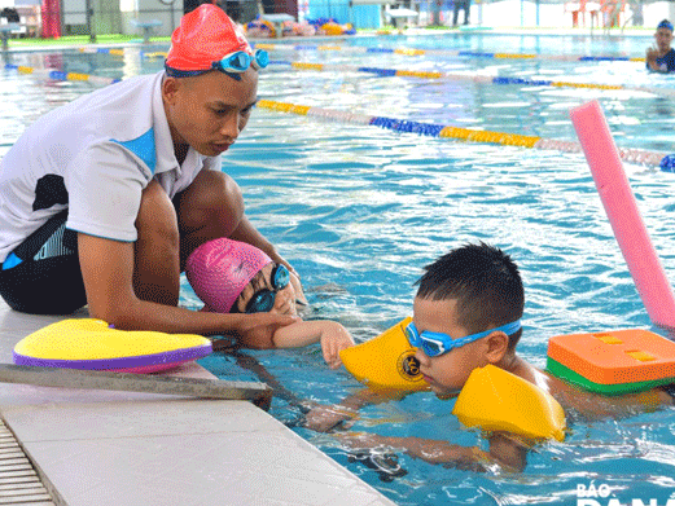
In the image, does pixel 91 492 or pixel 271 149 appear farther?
pixel 271 149

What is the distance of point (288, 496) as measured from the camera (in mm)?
1979

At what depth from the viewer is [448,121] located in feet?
31.1

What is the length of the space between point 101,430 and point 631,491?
3.95ft

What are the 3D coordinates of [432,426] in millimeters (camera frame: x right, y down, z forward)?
(250, 460, 2714)

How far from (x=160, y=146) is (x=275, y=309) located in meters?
0.72

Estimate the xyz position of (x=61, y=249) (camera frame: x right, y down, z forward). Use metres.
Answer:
(-0.84, -0.01, 3.08)

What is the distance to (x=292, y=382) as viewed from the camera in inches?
120

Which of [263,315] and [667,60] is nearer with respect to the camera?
[263,315]

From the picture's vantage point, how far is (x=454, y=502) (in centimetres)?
225

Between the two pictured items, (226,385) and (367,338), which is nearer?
(226,385)

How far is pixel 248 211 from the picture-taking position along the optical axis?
18.9 feet

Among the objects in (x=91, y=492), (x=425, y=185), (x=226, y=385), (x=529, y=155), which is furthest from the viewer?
(x=529, y=155)

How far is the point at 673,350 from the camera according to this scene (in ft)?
9.56

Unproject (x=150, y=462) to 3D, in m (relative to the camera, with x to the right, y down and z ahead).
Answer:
(-0.39, 0.44, 2.13)

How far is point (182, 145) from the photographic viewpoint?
3039 mm

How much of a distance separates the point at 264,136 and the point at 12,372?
21.9ft

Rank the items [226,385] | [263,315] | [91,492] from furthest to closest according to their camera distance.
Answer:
[263,315]
[226,385]
[91,492]

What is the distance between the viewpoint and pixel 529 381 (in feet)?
9.14

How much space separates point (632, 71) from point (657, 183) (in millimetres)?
8285

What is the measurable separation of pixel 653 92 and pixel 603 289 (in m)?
8.13

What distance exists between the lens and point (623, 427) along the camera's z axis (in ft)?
8.87

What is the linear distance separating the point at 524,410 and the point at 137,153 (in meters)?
1.25
